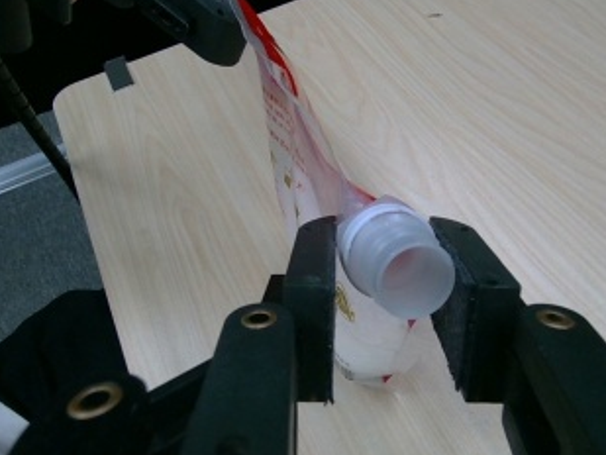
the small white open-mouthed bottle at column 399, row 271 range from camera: 8 cm
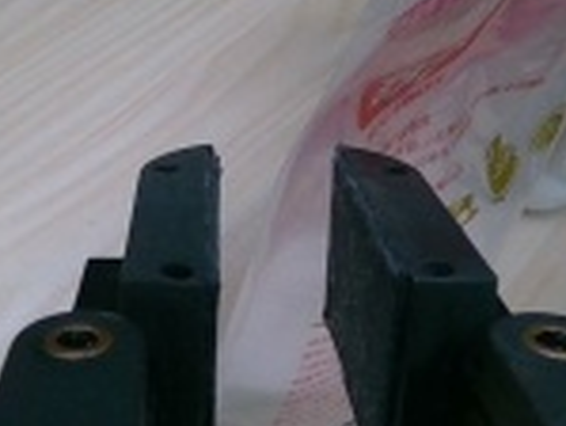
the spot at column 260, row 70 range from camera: 37 cm
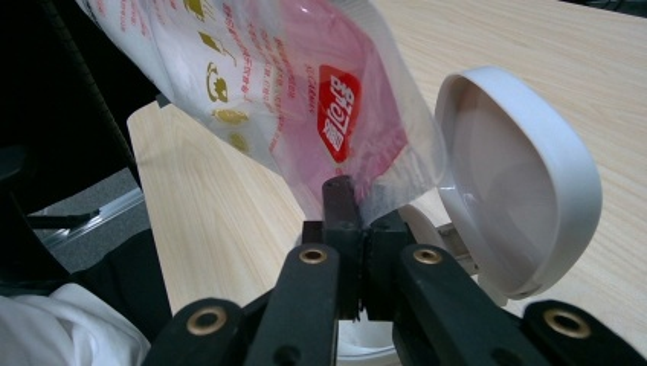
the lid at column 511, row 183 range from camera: 11 cm
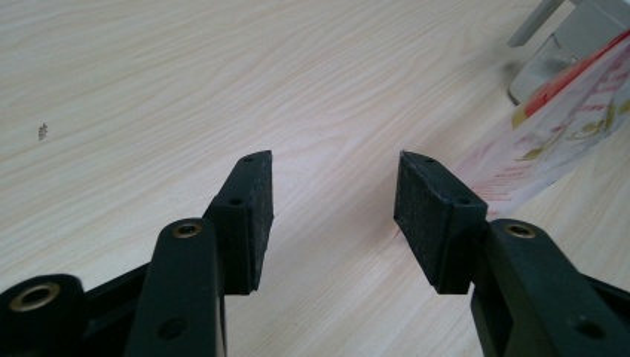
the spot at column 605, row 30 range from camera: 26 cm
